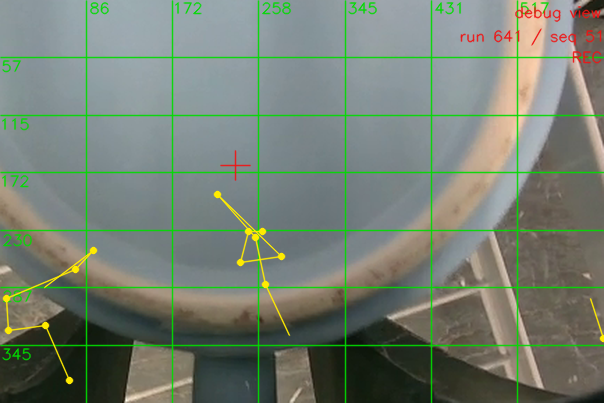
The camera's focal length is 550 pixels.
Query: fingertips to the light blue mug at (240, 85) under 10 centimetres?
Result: Yes.
